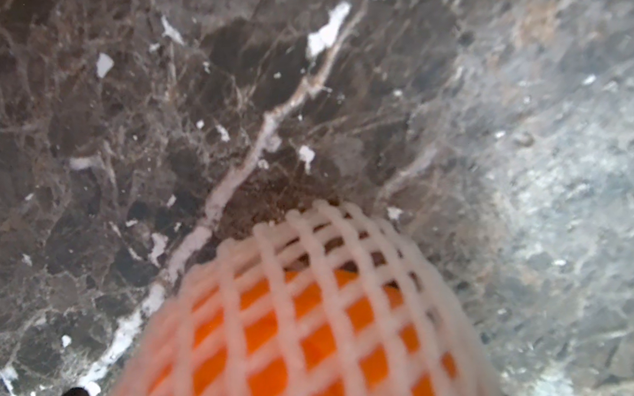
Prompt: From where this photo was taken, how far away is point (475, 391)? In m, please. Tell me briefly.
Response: The depth of point (475, 391) is 0.076 meters.

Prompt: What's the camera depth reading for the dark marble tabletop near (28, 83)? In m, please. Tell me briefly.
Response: In camera coordinates, the dark marble tabletop near (28, 83) has a depth of 0.106 meters.

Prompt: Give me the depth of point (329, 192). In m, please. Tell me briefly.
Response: Relative to the camera, point (329, 192) sits at a depth of 0.108 meters.

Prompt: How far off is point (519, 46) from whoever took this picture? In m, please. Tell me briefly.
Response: The distance from the camera to point (519, 46) is 0.092 meters.

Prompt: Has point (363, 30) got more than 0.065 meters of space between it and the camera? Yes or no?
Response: Yes

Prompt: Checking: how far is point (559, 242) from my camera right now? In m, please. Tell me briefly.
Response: The camera sees point (559, 242) at a depth of 0.106 meters.

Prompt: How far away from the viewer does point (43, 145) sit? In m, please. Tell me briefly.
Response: From the lens, point (43, 145) is about 0.112 meters away.

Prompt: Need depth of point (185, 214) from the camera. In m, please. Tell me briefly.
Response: From where the picture was taken, point (185, 214) is about 0.114 meters away.

